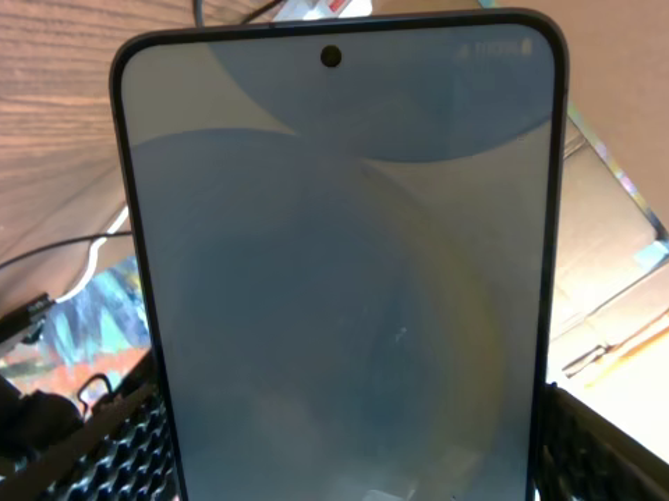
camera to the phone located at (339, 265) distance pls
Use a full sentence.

In camera coordinates, the phone located at (339, 265) has a depth of 3.3 inches.

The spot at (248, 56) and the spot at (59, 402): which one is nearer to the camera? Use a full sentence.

The nearer to the camera, of the spot at (248, 56) and the spot at (59, 402), is the spot at (248, 56).

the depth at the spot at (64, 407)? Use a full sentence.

Along the camera's viewing axis, the spot at (64, 407) is 19.8 inches out.

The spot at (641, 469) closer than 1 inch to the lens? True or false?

false

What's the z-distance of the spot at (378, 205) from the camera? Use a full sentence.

As far as I can tell, the spot at (378, 205) is 3.2 inches from the camera.

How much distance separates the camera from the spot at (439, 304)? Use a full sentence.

From the viewpoint of this photo, the spot at (439, 304) is 3.3 inches away.

